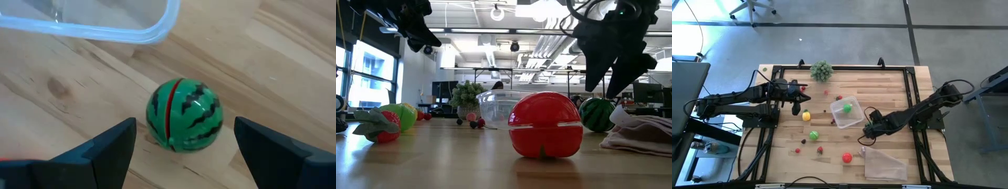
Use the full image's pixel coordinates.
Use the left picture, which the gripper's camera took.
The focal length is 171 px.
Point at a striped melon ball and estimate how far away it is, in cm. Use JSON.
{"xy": [183, 114], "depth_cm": 11.8}
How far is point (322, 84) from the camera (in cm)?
15.9
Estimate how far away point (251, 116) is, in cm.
16.7
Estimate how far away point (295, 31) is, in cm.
16.3
